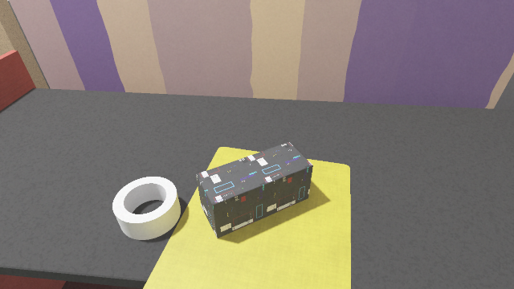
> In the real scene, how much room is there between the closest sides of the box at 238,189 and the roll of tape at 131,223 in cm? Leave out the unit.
4.0
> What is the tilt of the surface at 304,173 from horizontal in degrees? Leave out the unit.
89
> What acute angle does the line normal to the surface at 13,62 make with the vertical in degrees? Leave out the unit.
90
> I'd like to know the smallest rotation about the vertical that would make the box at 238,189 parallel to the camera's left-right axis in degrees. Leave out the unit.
28
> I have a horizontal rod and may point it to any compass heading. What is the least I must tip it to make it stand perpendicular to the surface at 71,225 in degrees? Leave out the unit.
90
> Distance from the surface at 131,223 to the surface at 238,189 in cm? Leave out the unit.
19.0
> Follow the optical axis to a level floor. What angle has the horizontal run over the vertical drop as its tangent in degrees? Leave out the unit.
52
